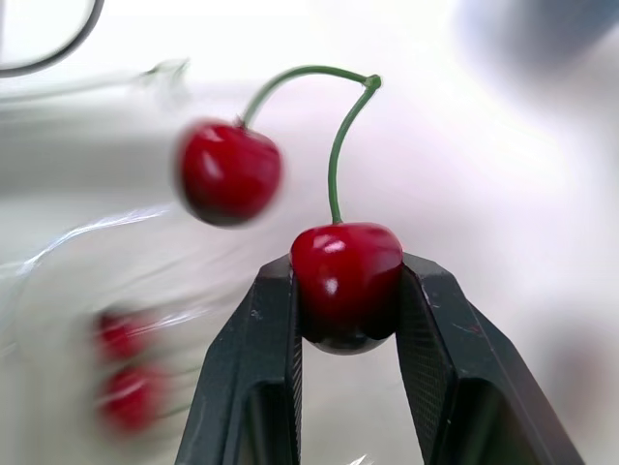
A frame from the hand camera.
Weighing the gripped cherry @ (346,281) against point (89,332) for camera distance, the nearer is the gripped cherry @ (346,281).
From the hanging cherry @ (229,171) to the gripped cherry @ (346,281) it is 42 mm.
The distance separating point (388,248) and point (89,332) is roughly 189 mm.
Between point (388,248) and point (140,380), the one that comes first in depth is point (388,248).
